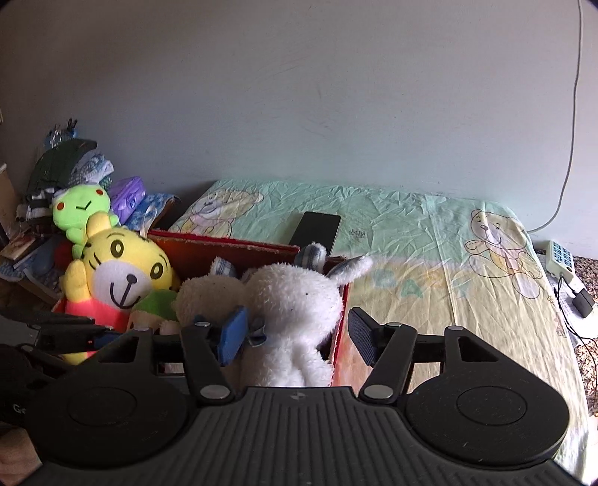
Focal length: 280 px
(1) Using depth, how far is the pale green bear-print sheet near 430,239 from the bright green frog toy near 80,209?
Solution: Around 683 mm.
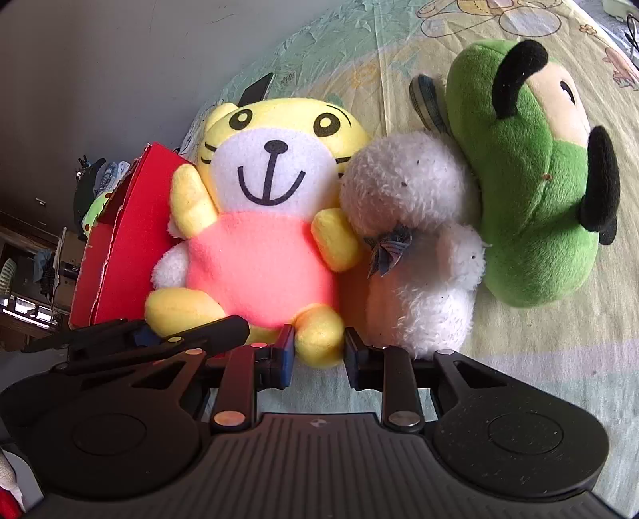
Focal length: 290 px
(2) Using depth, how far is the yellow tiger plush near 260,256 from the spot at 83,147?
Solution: Around 1150 mm.
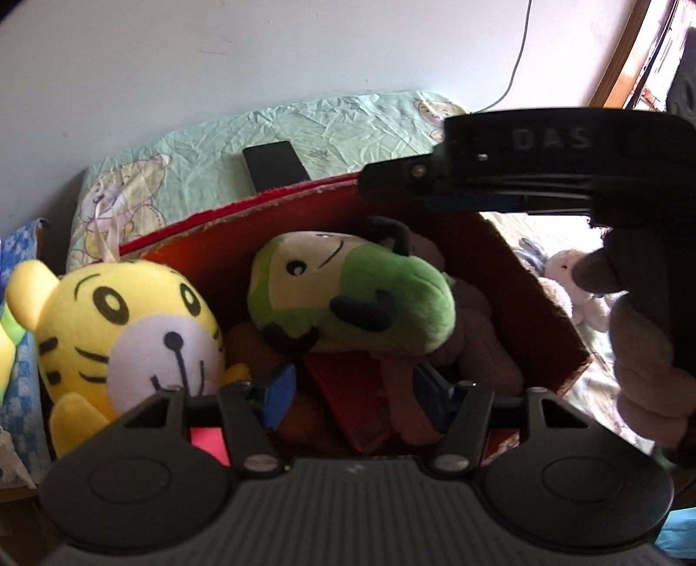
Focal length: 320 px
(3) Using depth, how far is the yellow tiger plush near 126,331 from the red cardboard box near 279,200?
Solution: Around 121 mm.
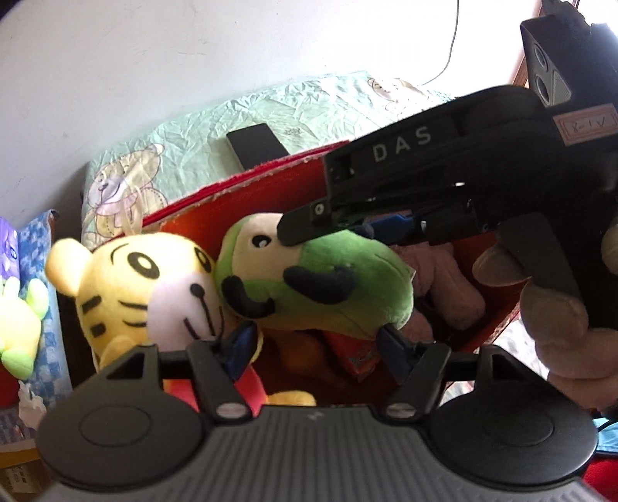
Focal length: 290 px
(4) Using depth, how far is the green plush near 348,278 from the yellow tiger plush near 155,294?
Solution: Around 99 mm.
